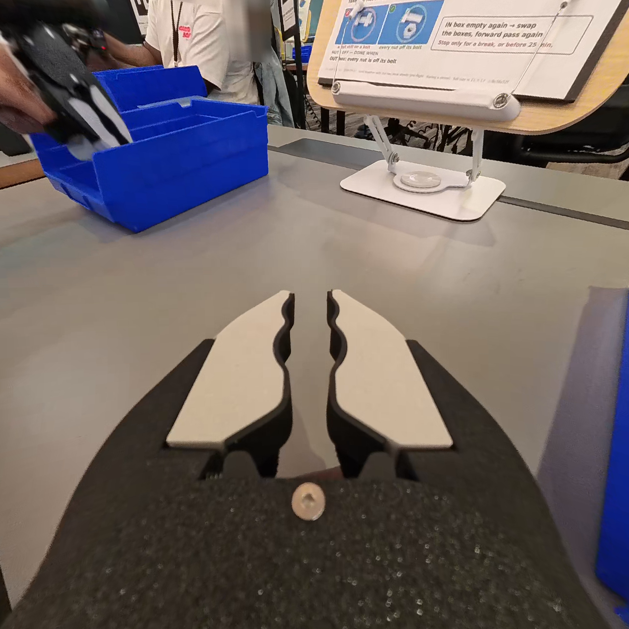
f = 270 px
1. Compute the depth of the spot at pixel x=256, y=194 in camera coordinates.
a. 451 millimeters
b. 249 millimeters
a
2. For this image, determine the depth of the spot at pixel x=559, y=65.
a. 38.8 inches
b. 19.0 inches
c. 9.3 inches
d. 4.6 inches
c
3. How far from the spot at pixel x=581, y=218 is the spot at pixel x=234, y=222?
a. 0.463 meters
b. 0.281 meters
a
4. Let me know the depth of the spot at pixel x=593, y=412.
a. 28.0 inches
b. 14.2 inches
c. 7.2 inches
c
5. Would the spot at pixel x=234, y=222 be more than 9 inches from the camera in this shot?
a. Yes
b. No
a
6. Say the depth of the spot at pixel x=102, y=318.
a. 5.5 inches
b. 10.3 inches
b
